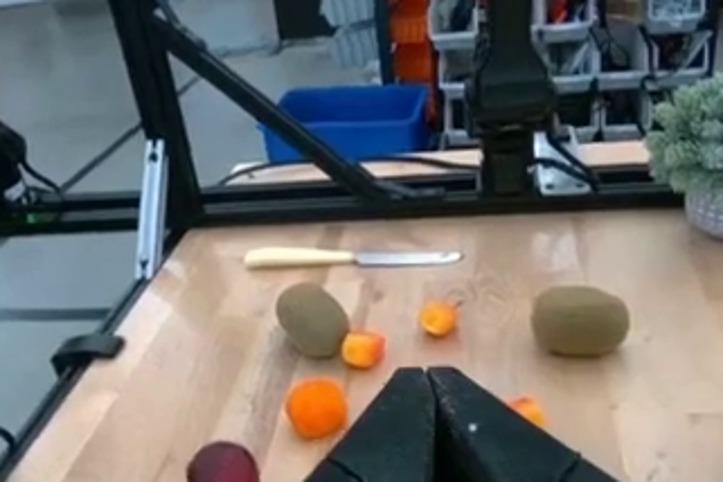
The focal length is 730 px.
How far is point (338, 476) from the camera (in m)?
0.070
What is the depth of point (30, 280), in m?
2.646
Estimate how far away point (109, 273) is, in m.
2.615
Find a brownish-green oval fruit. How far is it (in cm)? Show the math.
Location: (582, 314)
Edge pixels: (532, 322), (629, 322)
Apparent size = 629 - 532 = 97 px
Real size: about 6.9 cm
Depth = focal length * real size / apparent size = 730 * 6.9 / 97 = 51.9 cm
